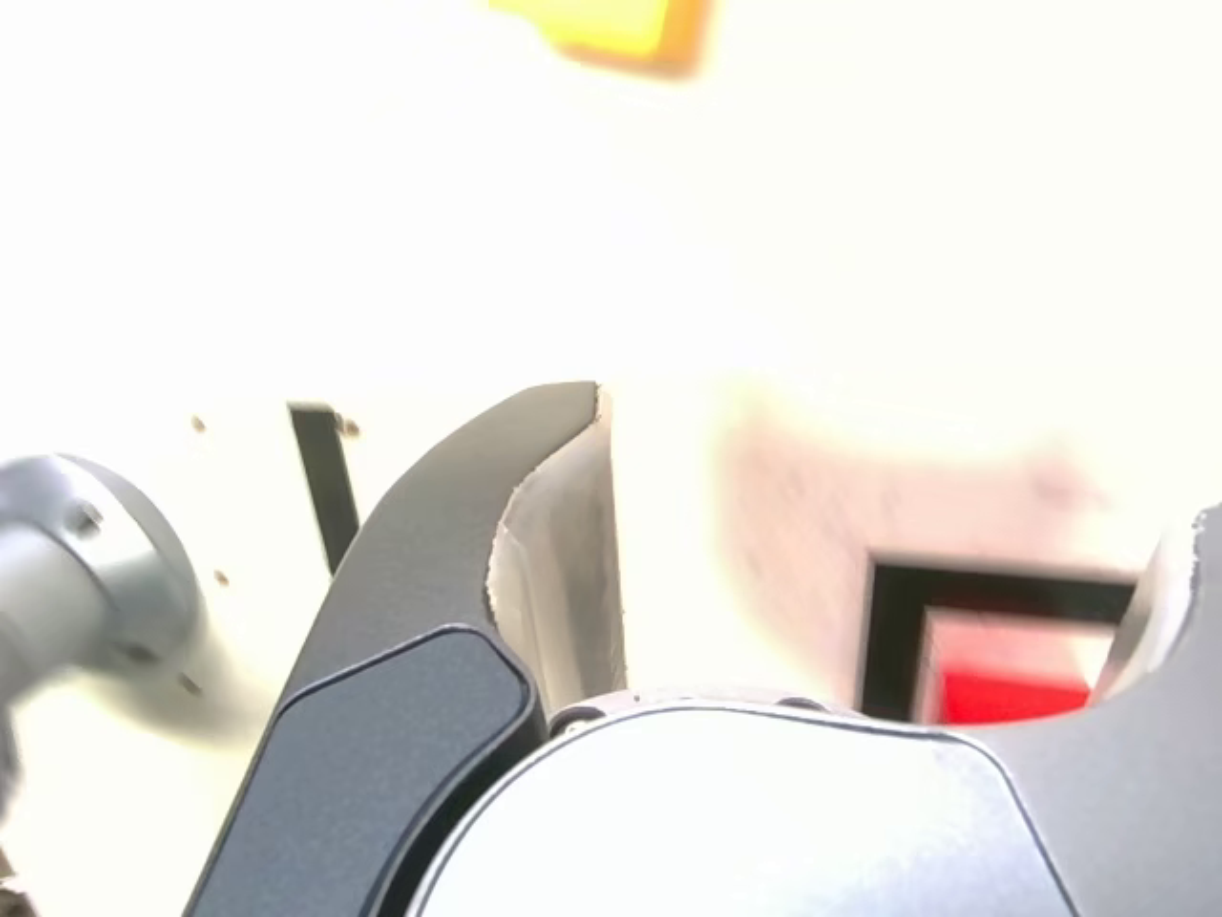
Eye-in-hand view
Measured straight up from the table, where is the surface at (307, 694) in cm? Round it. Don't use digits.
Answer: Fifteen centimetres
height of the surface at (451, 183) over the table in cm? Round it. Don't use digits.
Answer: Zero centimetres
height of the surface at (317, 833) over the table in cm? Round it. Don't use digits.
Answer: Seventeen centimetres
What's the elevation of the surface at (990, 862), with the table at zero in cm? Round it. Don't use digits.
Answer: Sixteen centimetres
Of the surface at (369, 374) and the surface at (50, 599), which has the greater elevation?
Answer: The surface at (50, 599)
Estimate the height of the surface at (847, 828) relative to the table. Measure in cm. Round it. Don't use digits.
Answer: Sixteen centimetres
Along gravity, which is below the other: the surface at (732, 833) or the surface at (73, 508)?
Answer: The surface at (73, 508)
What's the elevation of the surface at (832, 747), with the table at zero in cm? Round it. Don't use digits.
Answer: Fifteen centimetres
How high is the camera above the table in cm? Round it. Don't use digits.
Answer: Twenty centimetres
